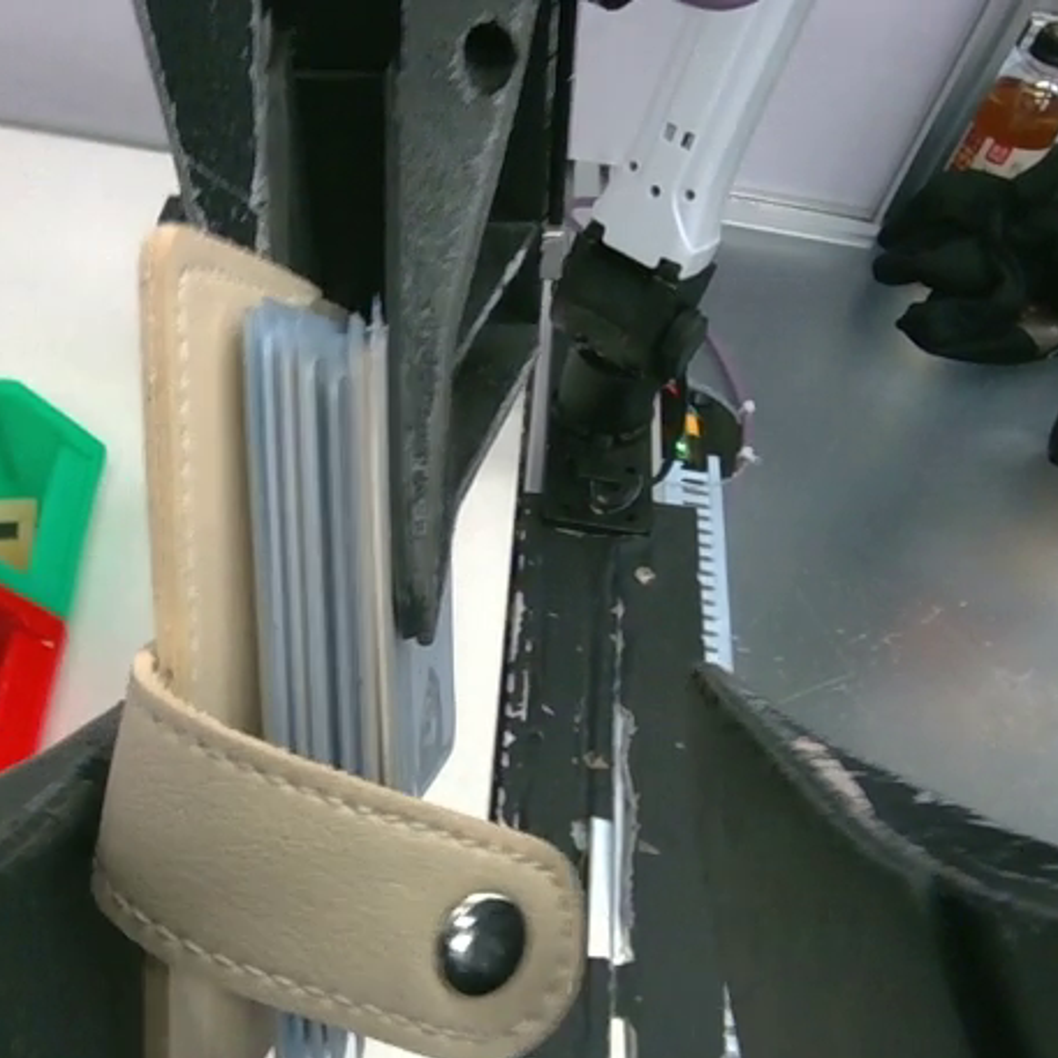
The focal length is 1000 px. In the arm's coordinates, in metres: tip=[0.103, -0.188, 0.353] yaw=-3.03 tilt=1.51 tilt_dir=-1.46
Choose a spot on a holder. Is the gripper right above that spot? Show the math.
Holder: pixel (200, 510)
Spot straight below the gripper: (443, 684)
Error right in the image: about -0.028 m
Error up in the image: about -0.010 m, ignoring height (the point only appears above the landing spot because of the viewpoint)
Image right, in the arm's axes = (cos(yaw), sin(yaw)) = (cos(-3.03), sin(-3.03)) = (-0.994, -0.111)
Image up, in the arm's axes = (-sin(yaw), cos(yaw)) = (0.111, -0.994)
Move = error right * image right + error up * image up = -0.028 * (-0.994, -0.111) + (-0.010) * (0.111, -0.994) = (0.027, 0.013) m
Target = tip + move = (0.103, -0.188) + (0.027, 0.013) = (0.130, -0.175) m
Distance to move = sqrt(0.027^2 + 0.013^2) = 0.030 m
Lined up (within 0.02 m)? 0.030 >= 0.02, so no
